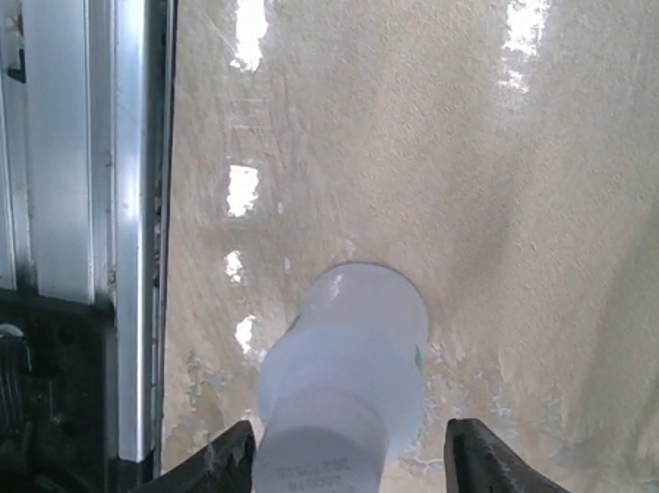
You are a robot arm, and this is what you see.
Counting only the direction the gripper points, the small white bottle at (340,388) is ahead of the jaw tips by 0.6 centimetres.
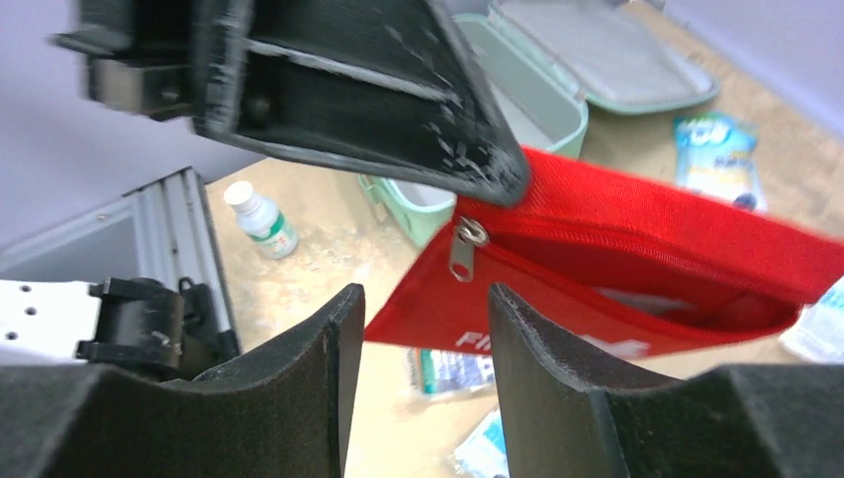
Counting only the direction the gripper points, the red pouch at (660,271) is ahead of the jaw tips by 0.7 centimetres.
